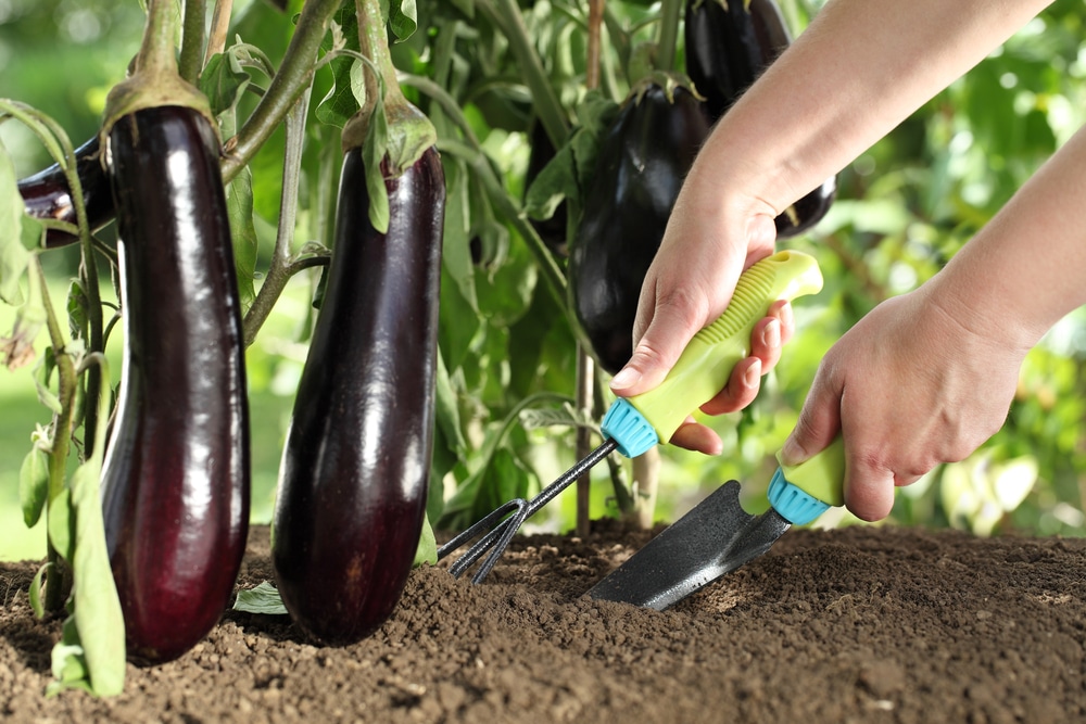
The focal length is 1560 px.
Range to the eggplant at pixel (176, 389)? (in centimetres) 62.6
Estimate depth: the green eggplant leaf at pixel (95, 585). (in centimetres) 60.4
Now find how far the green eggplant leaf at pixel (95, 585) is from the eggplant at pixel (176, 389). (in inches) 3.3
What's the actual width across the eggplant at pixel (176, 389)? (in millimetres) 51
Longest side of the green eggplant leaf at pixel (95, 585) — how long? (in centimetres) 9.0
